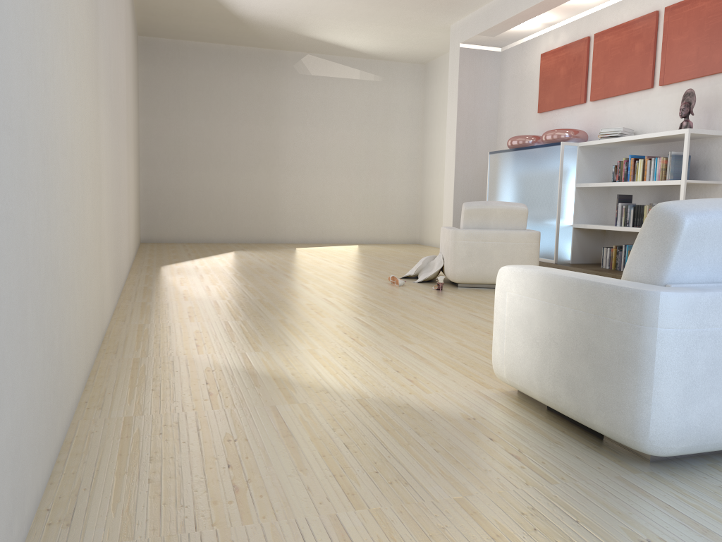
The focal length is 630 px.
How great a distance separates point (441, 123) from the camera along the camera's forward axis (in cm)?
1173

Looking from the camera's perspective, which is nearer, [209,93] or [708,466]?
[708,466]

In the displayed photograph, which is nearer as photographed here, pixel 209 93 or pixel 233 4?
pixel 233 4

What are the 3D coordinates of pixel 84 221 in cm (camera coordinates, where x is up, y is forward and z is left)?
(21, 269, 119)

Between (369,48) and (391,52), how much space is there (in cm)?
50

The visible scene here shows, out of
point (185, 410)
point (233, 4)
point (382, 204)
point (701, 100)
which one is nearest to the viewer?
point (185, 410)

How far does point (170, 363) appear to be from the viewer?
3065mm

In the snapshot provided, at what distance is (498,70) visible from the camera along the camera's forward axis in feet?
31.7

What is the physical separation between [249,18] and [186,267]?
177 inches

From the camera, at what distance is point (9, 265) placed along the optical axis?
1337mm

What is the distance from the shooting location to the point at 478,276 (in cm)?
609

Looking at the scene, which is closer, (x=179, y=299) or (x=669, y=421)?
(x=669, y=421)

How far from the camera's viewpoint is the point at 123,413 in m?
2.35

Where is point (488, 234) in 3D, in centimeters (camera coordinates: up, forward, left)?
(35, 604, -123)

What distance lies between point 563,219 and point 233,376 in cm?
537

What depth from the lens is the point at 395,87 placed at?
40.5 ft

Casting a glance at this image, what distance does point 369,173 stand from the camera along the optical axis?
12.4m

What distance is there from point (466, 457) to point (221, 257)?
23.6 feet

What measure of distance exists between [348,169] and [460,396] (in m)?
9.91

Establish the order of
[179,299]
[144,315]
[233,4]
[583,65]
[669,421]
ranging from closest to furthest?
1. [669,421]
2. [144,315]
3. [179,299]
4. [583,65]
5. [233,4]

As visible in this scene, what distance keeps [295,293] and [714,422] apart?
12.9ft

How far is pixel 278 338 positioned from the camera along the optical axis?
145 inches

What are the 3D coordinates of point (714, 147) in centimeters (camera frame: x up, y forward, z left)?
(118, 597, -337)
